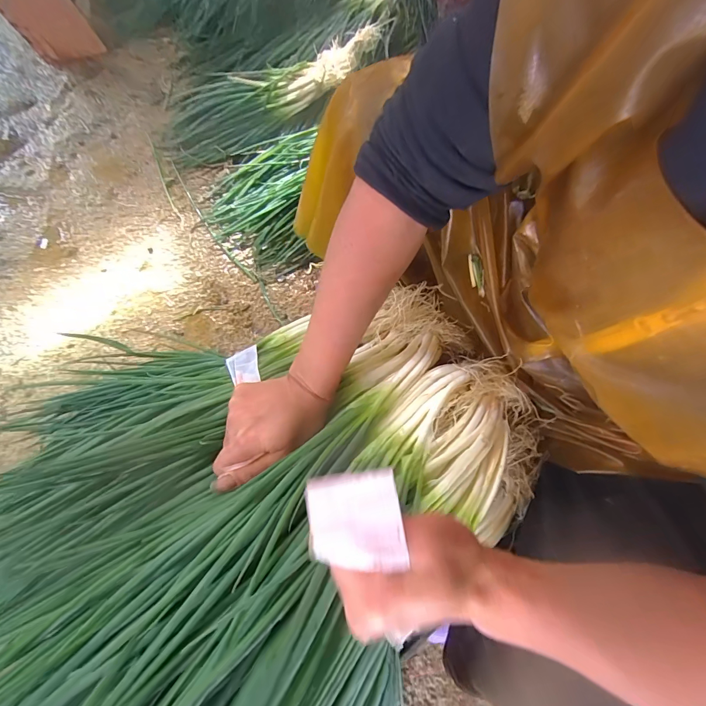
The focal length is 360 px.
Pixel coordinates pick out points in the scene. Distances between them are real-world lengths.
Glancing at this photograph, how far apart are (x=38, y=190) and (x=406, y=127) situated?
0.998 meters

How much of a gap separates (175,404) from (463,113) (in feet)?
1.217

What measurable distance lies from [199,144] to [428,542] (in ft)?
3.060

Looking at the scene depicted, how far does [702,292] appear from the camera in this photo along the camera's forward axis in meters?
0.150

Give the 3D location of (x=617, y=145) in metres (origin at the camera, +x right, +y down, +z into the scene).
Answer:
(0.124, -0.097, 0.161)

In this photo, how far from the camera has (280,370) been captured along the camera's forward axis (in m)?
0.401

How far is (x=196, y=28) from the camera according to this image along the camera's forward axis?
86.9 cm

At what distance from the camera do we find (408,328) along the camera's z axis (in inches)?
17.01

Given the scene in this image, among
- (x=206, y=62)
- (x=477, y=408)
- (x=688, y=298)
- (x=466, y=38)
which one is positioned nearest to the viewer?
(x=688, y=298)

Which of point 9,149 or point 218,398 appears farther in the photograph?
point 9,149

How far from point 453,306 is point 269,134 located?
0.618 m

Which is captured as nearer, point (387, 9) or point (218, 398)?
point (218, 398)

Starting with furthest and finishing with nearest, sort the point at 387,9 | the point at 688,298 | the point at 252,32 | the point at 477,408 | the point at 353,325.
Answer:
the point at 252,32
the point at 387,9
the point at 477,408
the point at 353,325
the point at 688,298

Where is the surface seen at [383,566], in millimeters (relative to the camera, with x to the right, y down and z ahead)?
(16, 107, 183)

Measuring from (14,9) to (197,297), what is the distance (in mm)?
776

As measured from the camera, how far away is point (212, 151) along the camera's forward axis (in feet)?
2.678

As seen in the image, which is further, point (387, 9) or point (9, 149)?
point (9, 149)

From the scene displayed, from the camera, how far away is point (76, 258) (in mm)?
806

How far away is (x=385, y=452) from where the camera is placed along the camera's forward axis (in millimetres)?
316

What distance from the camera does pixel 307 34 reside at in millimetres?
772

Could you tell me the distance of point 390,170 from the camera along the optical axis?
25.4cm

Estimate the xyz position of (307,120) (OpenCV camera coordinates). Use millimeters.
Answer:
(-97, -507, 775)

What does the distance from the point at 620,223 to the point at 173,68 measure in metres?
1.147
